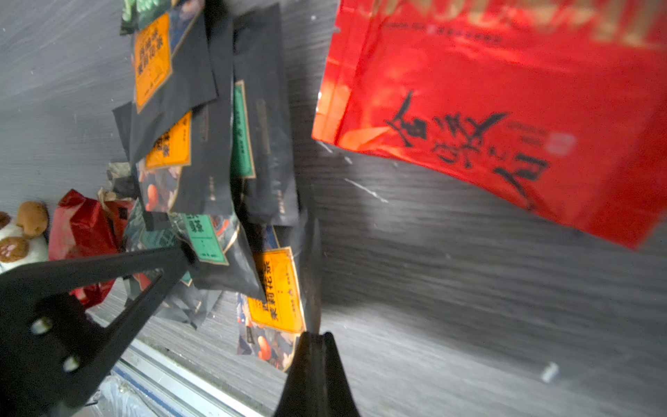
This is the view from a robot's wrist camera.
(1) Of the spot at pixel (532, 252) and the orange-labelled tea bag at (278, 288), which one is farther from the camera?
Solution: The orange-labelled tea bag at (278, 288).
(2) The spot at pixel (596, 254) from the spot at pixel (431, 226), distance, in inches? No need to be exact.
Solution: About 2 in.
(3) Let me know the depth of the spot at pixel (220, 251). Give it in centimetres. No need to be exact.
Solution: About 12 cm.
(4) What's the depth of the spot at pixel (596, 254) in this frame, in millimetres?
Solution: About 76 mm.
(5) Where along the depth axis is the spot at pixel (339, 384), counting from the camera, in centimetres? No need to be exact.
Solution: About 7 cm.
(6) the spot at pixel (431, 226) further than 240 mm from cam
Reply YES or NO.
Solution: NO.
